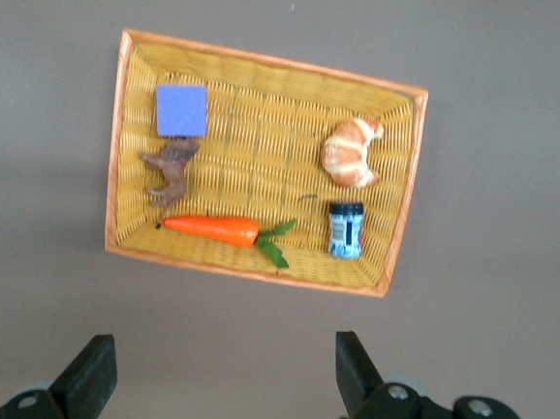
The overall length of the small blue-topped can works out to 0.077 metres.
